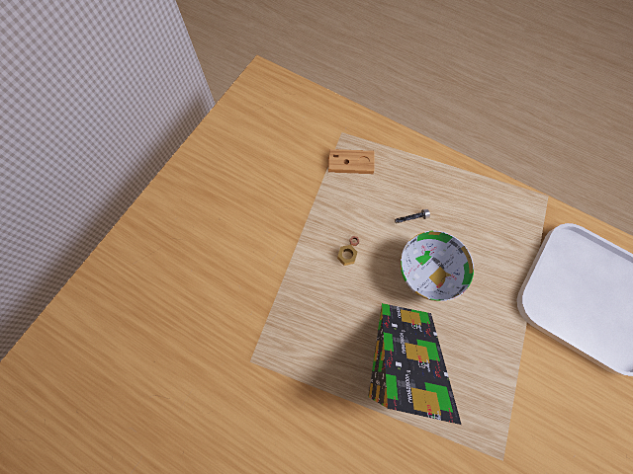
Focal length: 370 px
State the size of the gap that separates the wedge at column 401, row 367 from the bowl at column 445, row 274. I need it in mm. 25 mm.
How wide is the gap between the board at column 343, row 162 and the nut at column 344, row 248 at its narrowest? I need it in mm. 124 mm.
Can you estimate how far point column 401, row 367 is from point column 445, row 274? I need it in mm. 179 mm.
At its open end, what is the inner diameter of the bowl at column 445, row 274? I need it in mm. 93 mm.
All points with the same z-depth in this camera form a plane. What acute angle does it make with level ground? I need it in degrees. 19°.
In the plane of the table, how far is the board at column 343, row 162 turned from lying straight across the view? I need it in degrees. 3°.
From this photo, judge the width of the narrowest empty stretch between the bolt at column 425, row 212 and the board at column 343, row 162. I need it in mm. 84 mm.
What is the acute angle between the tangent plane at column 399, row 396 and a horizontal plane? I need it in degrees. 48°.
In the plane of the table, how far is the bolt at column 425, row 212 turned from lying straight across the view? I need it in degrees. 14°.
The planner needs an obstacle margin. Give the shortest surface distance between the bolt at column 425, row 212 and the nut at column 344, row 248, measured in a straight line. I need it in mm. 76 mm.
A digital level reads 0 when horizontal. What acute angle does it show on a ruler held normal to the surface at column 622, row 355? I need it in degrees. 90°.
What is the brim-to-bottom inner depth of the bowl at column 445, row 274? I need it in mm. 46 mm.
